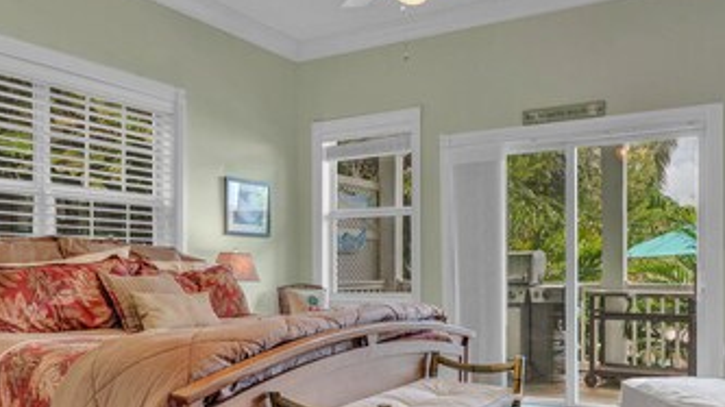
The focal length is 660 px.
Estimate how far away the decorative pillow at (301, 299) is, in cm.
521.9
